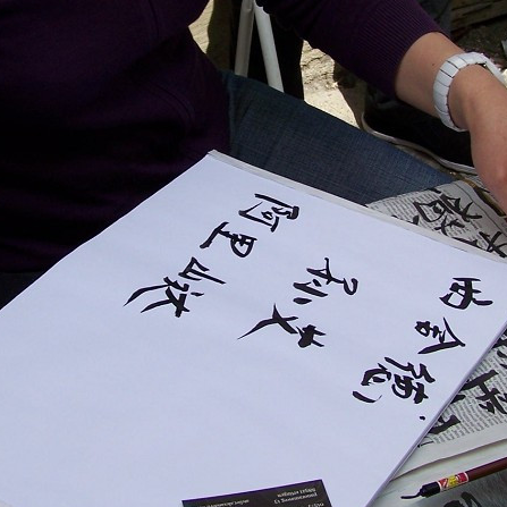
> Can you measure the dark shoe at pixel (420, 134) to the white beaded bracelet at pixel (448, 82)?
about 3.2 feet
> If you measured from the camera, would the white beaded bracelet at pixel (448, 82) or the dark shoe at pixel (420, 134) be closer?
the white beaded bracelet
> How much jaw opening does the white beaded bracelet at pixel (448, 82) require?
about 0.2 feet
